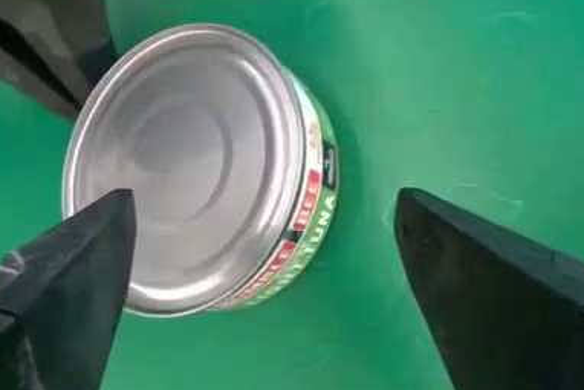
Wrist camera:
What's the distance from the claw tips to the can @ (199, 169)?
Looks like 1.4in.
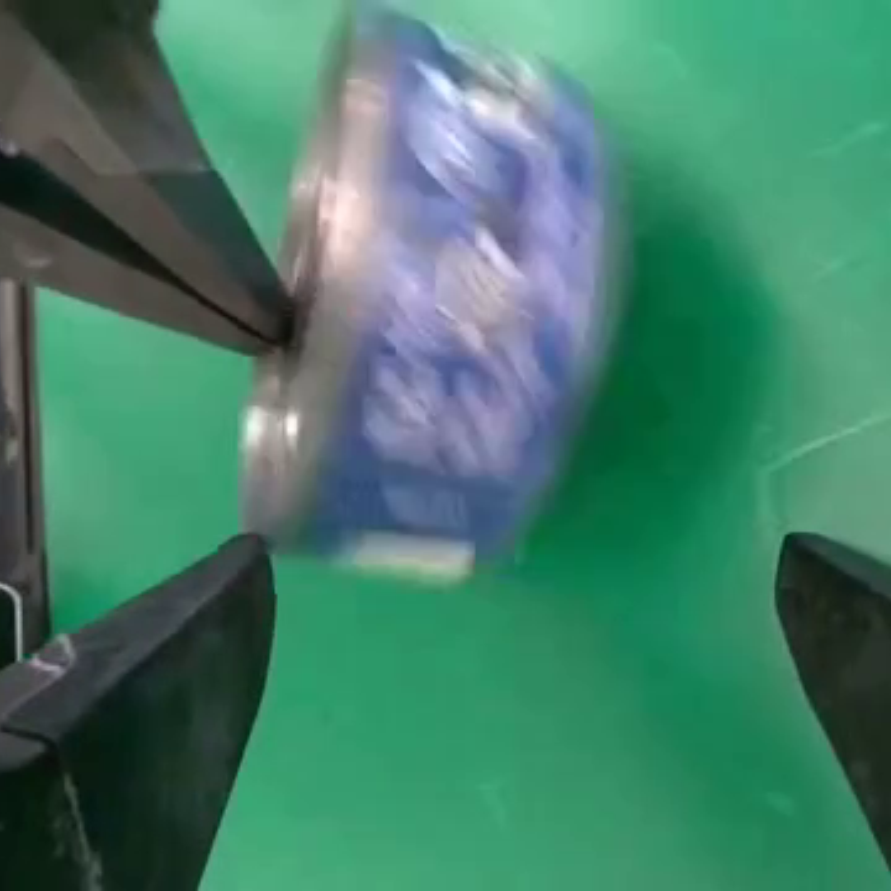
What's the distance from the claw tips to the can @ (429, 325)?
Looks like 1.5in.
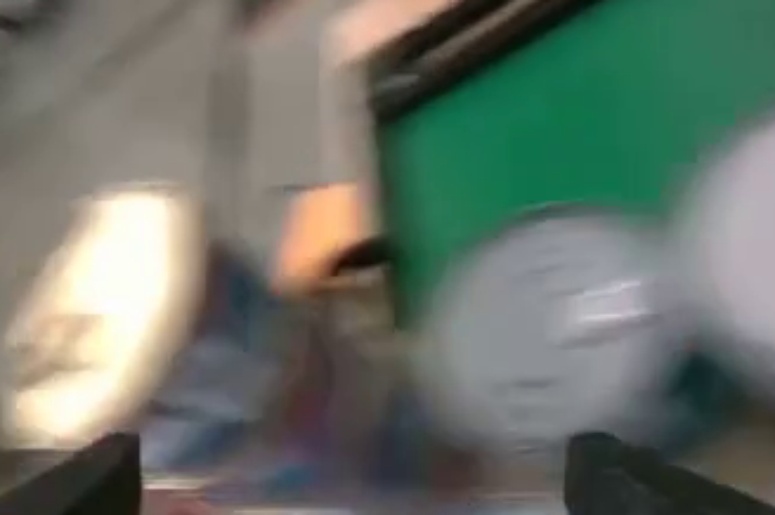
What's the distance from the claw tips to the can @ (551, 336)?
Looks like 6.0in.
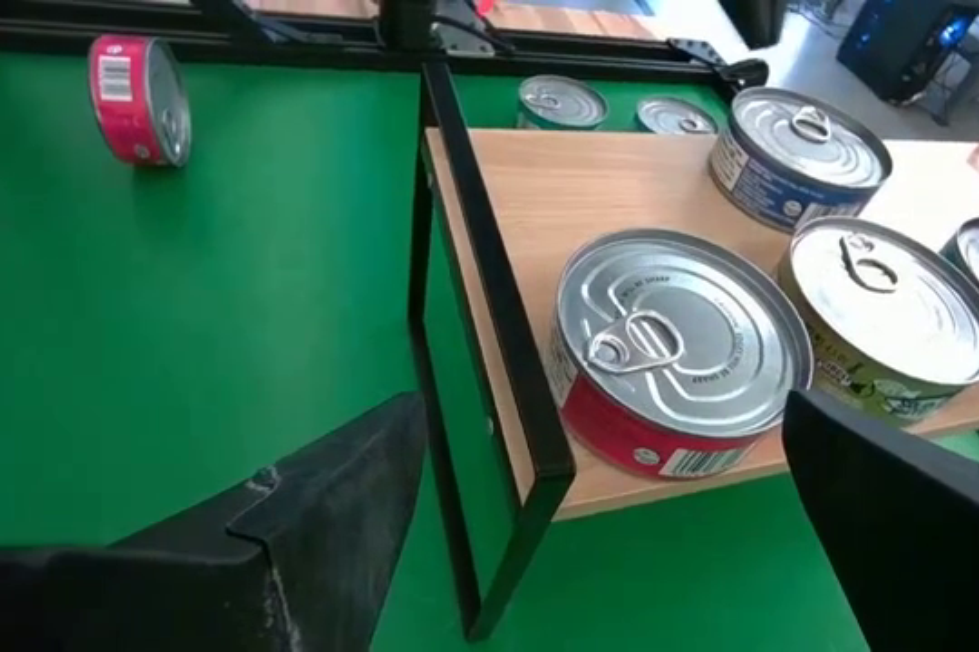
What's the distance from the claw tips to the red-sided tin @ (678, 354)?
Looks like 3.0in.
